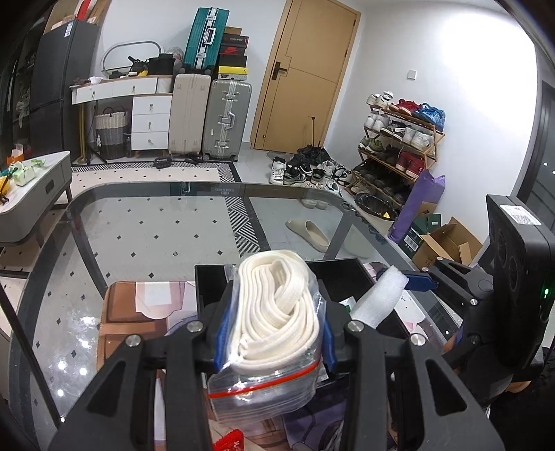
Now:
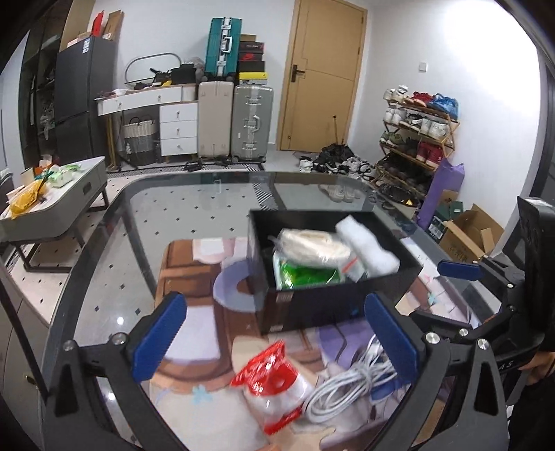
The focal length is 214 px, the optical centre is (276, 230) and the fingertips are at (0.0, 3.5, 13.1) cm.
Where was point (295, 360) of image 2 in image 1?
[255, 444]
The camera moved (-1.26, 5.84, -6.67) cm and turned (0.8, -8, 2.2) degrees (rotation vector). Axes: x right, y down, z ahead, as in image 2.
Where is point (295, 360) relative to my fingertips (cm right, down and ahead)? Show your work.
Match in image 1: (255, 444)
Lens distortion: too large to triangulate
Depth by eye ≈ 17.5 cm
Right of the camera ≈ 1.8 cm
Down from the camera ≈ 12.3 cm
Offset = (right, down, depth) - fingertips = (1.8, 12.3, 17.5) - (0.0, 3.5, 13.1) = (1.8, 8.8, 4.4) cm
Would closing now pinch that exact spot? no
